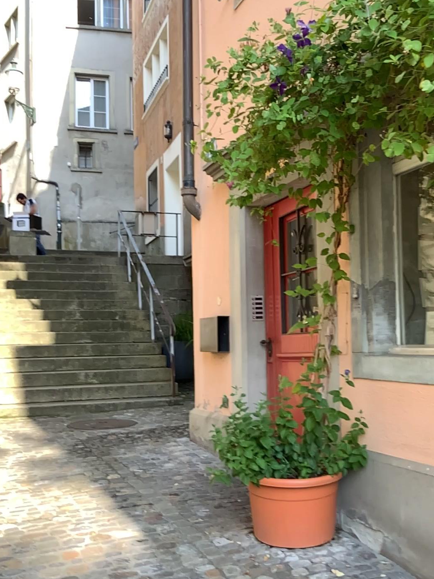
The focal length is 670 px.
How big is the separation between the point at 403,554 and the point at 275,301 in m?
2.17

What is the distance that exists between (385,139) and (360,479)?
182cm

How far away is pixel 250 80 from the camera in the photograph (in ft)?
11.1

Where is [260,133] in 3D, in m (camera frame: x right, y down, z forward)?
(0.22, -0.80, 3.42)

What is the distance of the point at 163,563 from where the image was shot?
3.11 metres

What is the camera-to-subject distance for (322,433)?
3430mm

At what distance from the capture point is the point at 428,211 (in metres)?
3.70

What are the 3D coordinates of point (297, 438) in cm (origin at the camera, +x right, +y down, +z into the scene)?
(43, 79, 348)

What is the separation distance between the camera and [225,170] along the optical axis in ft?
10.9

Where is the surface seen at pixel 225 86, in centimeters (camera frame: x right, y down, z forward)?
(5, -103, 341)

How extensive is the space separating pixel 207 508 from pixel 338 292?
149cm

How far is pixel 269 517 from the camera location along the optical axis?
3.31m

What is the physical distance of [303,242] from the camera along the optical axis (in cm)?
450

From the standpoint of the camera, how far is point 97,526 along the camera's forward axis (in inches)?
141

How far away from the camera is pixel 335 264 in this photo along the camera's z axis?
358 centimetres

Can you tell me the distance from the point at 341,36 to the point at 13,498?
3157mm
